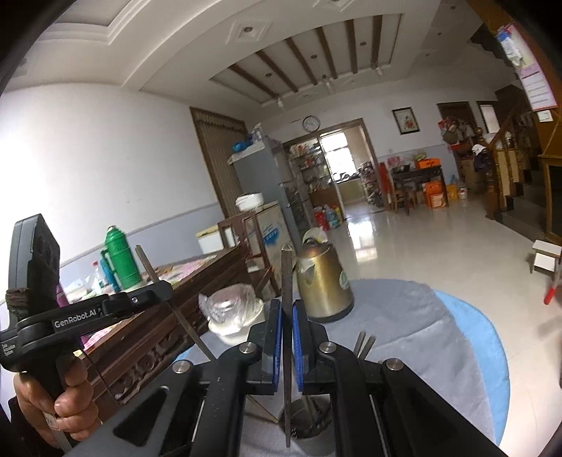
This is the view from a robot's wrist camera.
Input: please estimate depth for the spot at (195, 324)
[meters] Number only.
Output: 0.734
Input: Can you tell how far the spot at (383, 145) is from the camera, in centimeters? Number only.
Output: 376.6
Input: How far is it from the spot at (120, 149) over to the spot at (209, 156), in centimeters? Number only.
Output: 133.9
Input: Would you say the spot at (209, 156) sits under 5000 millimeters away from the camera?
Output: yes
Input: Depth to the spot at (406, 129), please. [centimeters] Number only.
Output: 345.5
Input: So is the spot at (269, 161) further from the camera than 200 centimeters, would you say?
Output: yes
